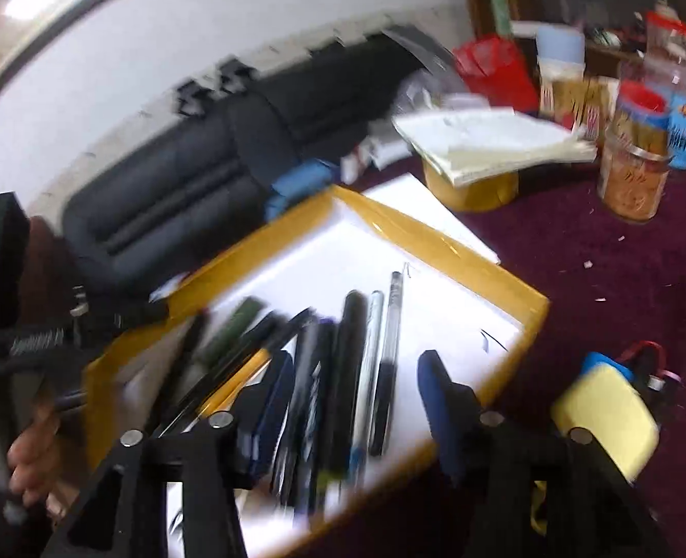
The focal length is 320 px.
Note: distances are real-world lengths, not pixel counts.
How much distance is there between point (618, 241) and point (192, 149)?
115.2cm

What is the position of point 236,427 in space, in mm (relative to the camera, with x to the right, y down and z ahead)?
(-30, 41, 77)

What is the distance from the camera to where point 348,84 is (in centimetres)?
104.0

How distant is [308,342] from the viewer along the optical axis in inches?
8.89

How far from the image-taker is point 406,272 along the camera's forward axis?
0.26 meters

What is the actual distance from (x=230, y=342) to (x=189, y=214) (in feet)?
3.00

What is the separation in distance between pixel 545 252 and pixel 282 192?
919 millimetres

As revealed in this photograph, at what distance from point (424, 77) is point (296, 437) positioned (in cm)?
127.0

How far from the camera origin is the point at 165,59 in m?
0.88

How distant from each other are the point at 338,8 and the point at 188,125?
0.84 m

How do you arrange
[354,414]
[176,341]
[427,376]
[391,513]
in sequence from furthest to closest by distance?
[176,341], [354,414], [391,513], [427,376]

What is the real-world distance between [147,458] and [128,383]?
0.26 m

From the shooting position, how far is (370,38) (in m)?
1.05

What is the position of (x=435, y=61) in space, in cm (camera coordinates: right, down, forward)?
(35.0, -84.4, 97.1)

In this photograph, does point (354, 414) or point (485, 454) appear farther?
point (354, 414)

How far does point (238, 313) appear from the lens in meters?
0.27

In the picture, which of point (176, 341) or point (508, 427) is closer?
point (508, 427)

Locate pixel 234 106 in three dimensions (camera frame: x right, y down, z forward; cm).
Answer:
(-39.6, -61.2, 95.8)

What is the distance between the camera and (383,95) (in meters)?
1.08

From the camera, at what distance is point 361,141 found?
106.4 cm

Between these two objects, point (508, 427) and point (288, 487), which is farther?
point (288, 487)

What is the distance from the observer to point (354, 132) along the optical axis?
107.7cm

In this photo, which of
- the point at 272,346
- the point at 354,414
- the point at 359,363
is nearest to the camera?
the point at 354,414
